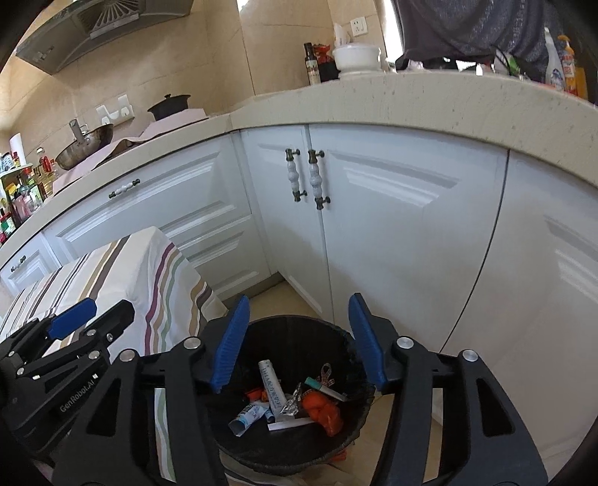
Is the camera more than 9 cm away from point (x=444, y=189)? Yep
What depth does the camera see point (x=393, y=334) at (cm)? 8.4 cm
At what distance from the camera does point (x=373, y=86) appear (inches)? 8.0 in
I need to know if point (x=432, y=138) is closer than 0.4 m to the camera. Yep
